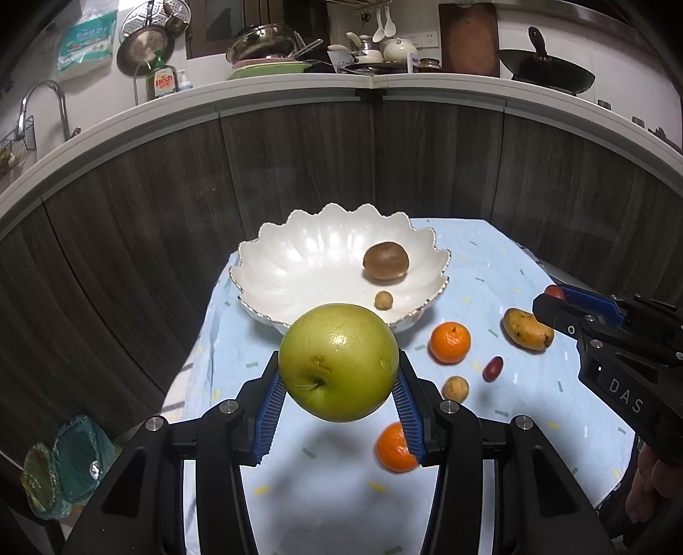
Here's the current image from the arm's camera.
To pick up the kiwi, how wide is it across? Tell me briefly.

About 6.5 cm.

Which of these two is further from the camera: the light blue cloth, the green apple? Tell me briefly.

It's the light blue cloth.

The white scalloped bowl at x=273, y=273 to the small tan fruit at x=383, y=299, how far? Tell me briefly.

Around 16.7 cm, point to point.

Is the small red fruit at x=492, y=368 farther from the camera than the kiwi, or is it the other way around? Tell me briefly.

It would be the kiwi.

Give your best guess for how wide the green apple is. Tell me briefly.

I'd estimate 4.5 cm.

